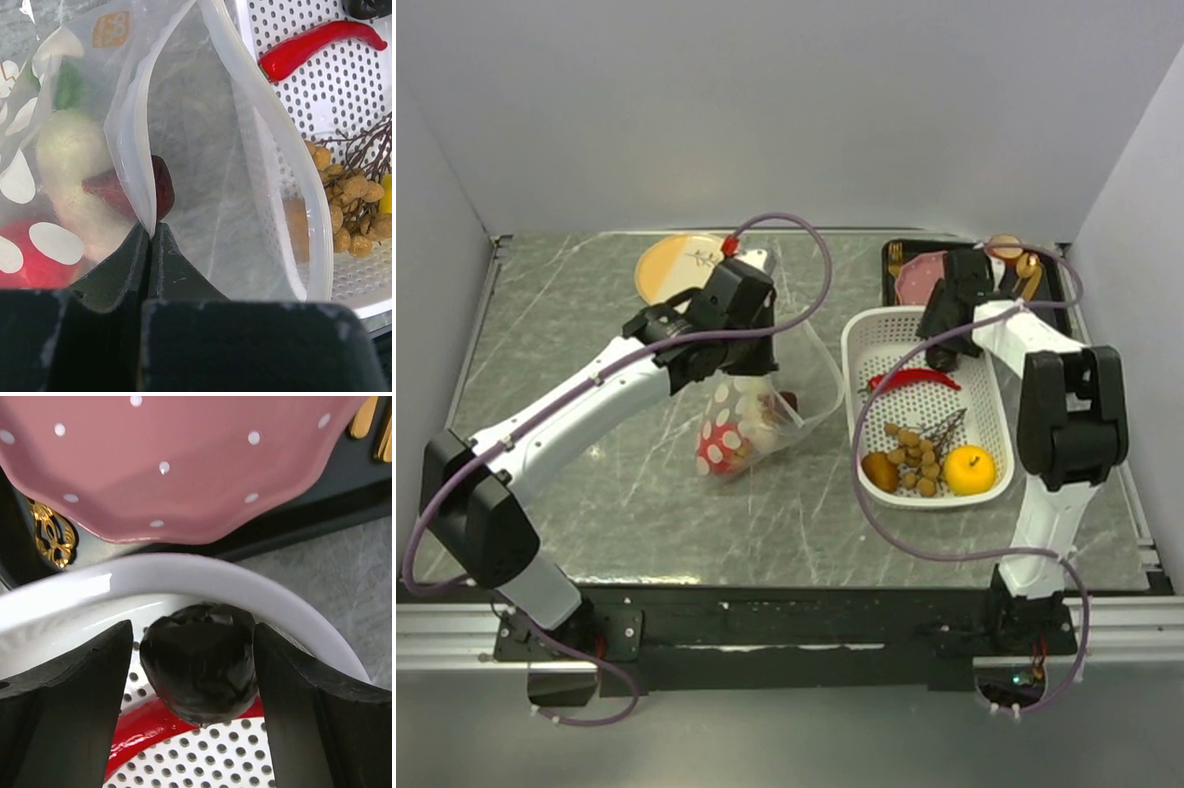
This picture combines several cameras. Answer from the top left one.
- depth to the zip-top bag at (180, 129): 14in
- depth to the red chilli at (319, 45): 14in
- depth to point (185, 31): 13in
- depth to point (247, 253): 16in
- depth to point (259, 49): 14in
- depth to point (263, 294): 16in
